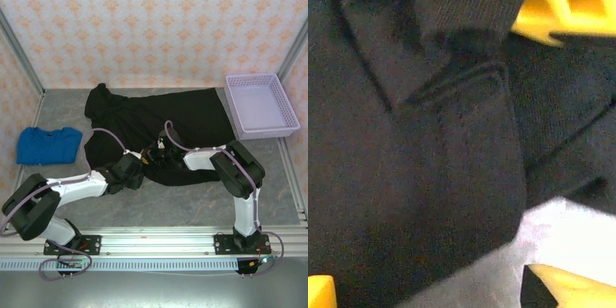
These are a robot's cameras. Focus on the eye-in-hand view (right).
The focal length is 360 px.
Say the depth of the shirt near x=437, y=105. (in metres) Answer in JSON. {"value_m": 0.120}
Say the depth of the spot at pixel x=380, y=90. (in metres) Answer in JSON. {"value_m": 0.121}
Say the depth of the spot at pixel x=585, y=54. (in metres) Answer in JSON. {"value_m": 0.124}
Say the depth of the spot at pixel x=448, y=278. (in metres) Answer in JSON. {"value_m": 0.119}
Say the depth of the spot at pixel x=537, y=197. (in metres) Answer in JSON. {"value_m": 0.120}
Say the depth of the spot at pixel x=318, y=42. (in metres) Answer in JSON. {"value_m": 0.121}
